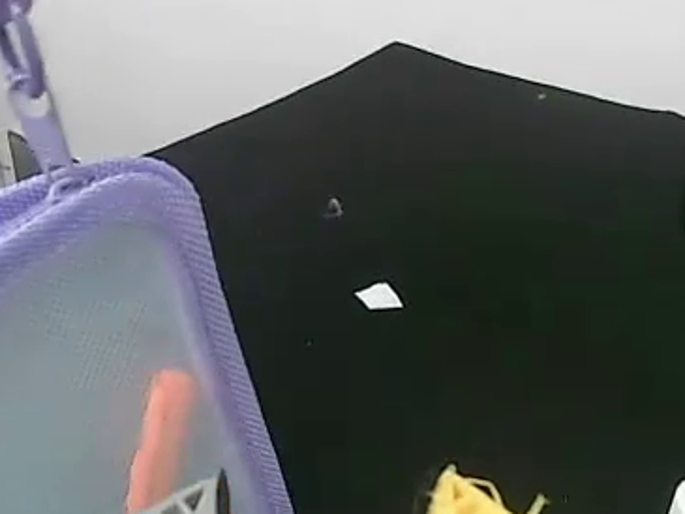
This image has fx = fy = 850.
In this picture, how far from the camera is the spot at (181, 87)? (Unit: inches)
around 46 in
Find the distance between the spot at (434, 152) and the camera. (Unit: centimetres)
around 64 cm
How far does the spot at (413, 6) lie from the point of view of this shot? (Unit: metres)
around 0.88 m
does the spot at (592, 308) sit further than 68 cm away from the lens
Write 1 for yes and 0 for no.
0
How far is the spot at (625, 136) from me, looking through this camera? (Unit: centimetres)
around 67 cm
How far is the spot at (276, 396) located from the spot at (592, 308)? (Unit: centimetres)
around 19 cm
